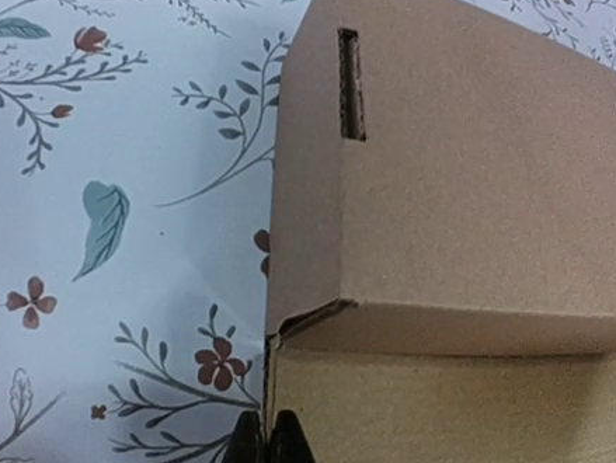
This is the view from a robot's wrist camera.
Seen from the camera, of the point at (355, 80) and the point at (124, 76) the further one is the point at (124, 76).
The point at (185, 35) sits 0.150 m from the camera.
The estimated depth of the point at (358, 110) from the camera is 0.088 m.
